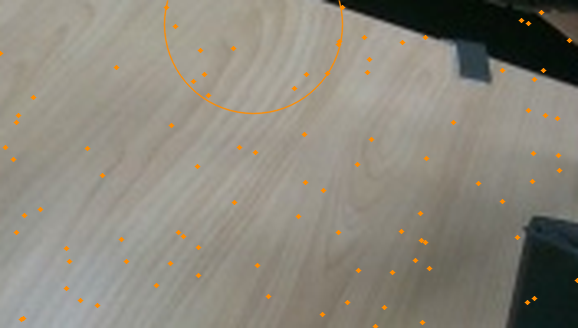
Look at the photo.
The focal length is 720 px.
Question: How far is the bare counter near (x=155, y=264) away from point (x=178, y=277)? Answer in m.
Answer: 0.013

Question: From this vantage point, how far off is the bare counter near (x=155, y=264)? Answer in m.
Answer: 0.341

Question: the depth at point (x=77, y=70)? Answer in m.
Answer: 0.440

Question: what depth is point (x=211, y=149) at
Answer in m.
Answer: 0.411

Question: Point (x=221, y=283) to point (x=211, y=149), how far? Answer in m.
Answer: 0.097

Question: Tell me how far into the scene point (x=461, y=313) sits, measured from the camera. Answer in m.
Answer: 0.361

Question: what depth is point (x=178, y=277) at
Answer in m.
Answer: 0.339

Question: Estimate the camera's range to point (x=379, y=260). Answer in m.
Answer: 0.375

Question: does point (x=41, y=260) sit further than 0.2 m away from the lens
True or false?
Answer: True

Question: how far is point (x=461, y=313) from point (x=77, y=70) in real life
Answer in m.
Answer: 0.265

